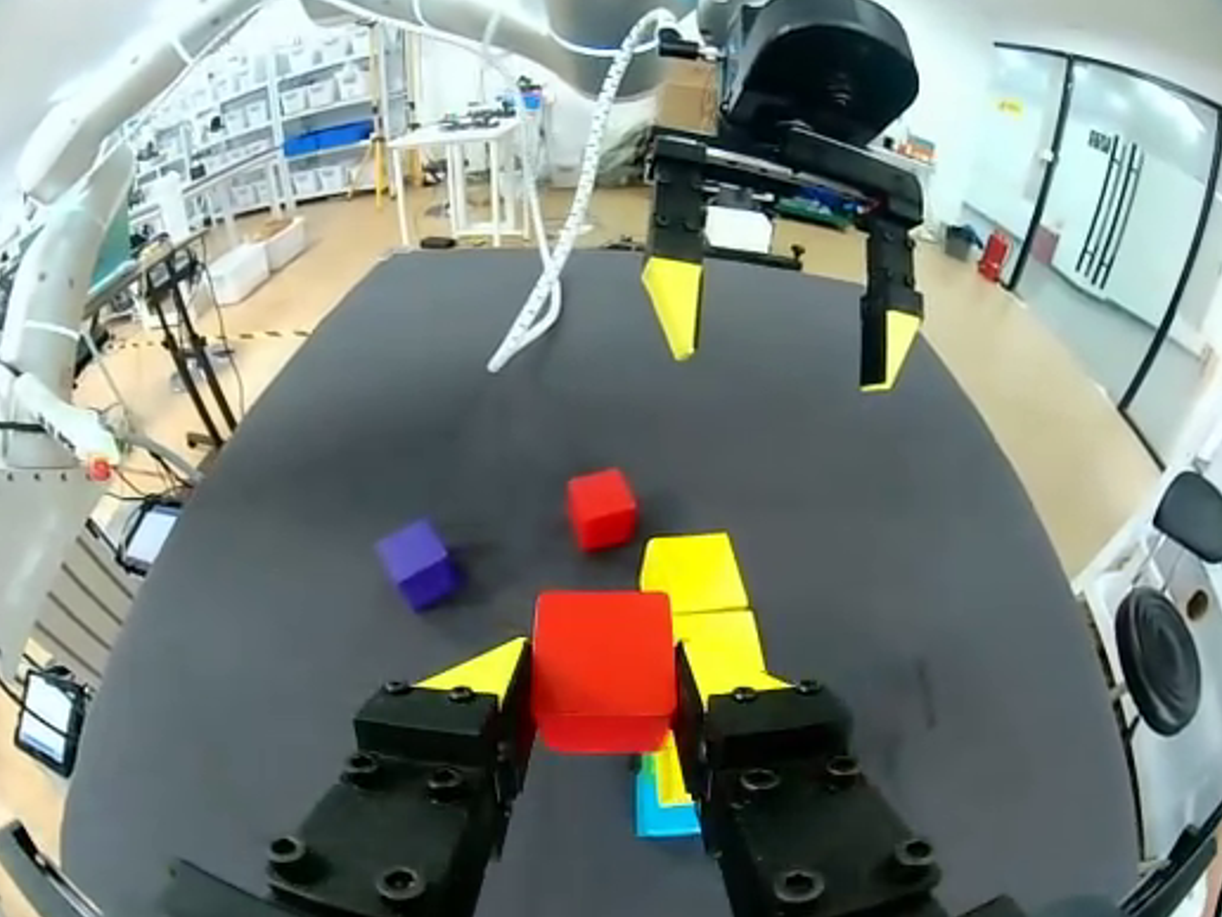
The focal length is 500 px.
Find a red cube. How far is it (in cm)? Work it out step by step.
Position in the image: (602, 505)
Edge pixels: (594, 475), (612, 546)
Size in pixels = √((612 - 594)² + (546 - 475)²) = 73 px
Real size ≈ 4.1 cm
Distance = focal length · real size / size in pixels = 500 · 4.1 / 73 = 28.1 cm
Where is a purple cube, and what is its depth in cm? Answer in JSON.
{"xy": [413, 553], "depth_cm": 23.3}
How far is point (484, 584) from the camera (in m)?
0.257
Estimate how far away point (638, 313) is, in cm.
46.8
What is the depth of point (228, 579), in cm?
23.4
